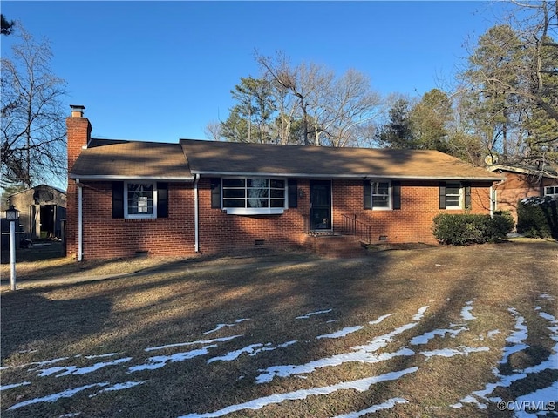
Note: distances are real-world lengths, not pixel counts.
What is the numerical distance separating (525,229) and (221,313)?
18.3 metres

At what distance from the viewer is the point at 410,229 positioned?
50.1ft

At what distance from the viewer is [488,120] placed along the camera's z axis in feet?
43.2

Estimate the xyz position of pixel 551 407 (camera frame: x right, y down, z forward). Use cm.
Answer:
(209, 152, 307)

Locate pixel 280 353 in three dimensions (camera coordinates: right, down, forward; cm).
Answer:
(1, 148, 408)

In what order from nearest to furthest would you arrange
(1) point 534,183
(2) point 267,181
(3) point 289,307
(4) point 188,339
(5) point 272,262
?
(4) point 188,339 → (3) point 289,307 → (5) point 272,262 → (2) point 267,181 → (1) point 534,183

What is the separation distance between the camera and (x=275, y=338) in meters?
4.56

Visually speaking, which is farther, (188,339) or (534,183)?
(534,183)

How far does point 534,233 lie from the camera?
18344 millimetres

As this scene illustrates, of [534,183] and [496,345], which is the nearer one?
[496,345]

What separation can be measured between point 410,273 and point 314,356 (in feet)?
17.6

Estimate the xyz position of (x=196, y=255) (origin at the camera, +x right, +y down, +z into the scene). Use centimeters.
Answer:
(-261, 148, 1268)

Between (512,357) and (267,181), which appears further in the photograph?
(267,181)

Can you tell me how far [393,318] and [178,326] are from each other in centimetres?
281

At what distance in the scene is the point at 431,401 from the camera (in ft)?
10.2

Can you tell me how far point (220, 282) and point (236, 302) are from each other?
6.19 ft

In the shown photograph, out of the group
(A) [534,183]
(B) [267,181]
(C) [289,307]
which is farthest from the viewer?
(A) [534,183]

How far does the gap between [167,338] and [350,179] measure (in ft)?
36.0

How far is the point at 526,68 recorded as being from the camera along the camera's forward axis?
37.4ft

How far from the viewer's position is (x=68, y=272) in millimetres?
10211

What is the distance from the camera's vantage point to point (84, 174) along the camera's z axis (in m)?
11.5

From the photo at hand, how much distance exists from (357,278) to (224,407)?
18.8ft

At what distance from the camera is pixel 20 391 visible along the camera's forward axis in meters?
3.36
